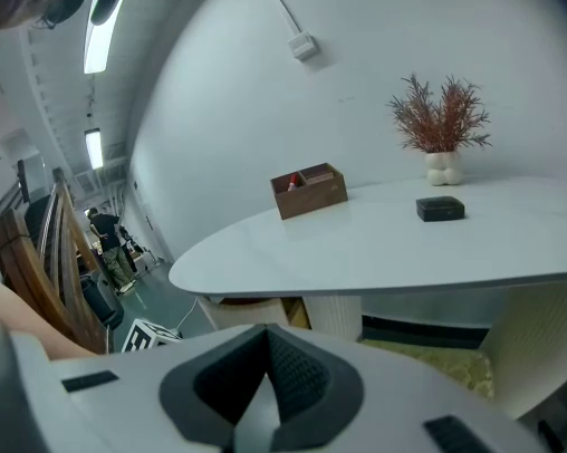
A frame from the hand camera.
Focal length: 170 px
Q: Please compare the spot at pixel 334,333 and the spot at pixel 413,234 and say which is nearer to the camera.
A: spot at pixel 413,234
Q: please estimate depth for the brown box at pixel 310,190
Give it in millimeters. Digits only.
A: 445
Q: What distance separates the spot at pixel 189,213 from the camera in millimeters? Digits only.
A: 1541
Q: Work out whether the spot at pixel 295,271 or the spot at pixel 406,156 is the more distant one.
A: spot at pixel 406,156
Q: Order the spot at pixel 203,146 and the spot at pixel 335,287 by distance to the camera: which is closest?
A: spot at pixel 335,287
